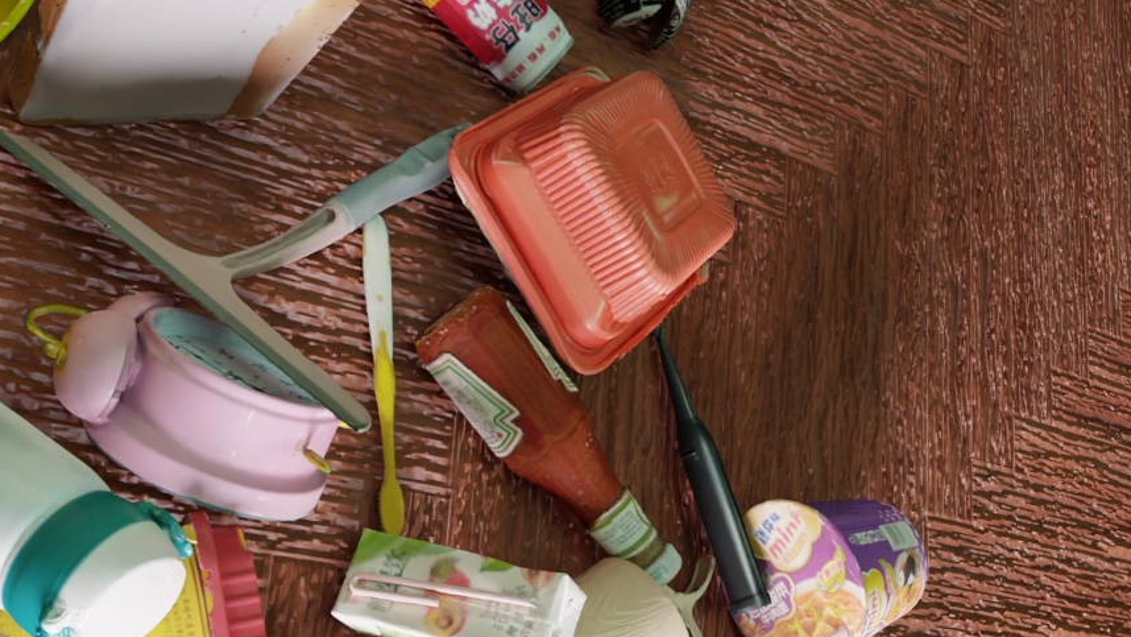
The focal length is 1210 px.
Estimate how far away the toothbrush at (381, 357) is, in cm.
68.8
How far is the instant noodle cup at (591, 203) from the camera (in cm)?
74.1
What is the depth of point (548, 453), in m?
0.680
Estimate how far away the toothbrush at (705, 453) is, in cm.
77.9
